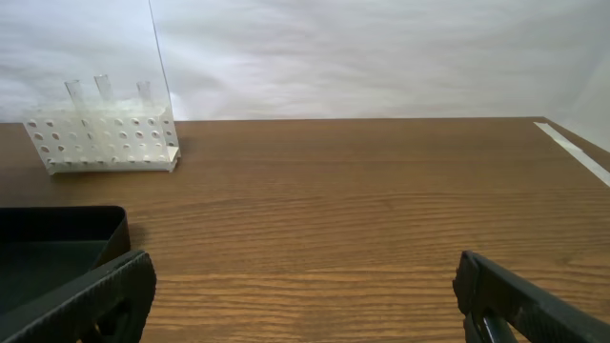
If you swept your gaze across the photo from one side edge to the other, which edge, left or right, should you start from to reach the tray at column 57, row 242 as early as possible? left
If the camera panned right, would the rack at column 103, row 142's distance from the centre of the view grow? yes
